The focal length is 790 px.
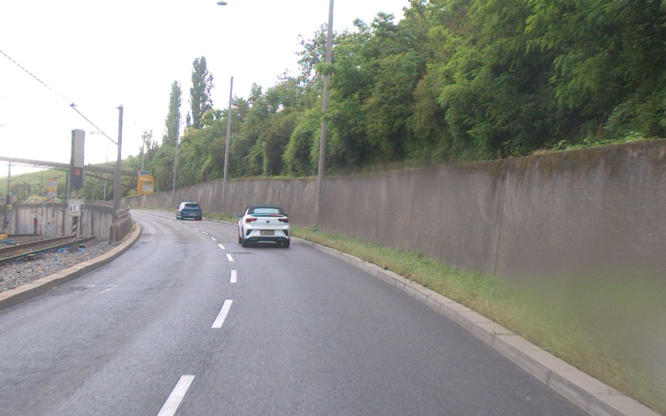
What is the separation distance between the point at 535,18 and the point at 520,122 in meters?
4.65

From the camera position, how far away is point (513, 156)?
1696cm

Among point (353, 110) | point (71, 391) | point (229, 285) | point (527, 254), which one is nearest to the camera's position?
point (71, 391)

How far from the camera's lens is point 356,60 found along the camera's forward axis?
3279 cm

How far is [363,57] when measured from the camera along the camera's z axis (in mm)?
34042

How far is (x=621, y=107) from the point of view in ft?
42.7

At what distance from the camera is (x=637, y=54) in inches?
479

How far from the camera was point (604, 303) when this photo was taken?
31.0ft

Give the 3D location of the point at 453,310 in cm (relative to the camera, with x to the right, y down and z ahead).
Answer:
(173, 140, 1134)

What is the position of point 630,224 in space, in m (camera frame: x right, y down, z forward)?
(3.46, 0.18, 9.20)

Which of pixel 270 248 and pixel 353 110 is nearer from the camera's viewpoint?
pixel 270 248

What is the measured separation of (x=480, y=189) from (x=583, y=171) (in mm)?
5090

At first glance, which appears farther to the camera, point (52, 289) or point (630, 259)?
point (52, 289)

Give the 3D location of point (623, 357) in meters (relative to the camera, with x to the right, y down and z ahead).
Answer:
(2.51, 1.23, 6.84)

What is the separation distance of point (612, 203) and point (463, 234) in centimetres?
708

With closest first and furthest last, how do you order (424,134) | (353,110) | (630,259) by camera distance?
1. (630,259)
2. (424,134)
3. (353,110)

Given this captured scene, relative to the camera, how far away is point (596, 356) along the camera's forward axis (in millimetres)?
6999

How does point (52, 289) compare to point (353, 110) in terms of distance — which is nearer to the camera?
point (52, 289)

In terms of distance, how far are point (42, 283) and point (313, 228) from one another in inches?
907

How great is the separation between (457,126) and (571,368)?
51.5 ft

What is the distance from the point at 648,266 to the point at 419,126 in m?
18.0

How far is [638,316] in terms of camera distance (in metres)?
8.41

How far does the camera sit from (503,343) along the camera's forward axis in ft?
28.8
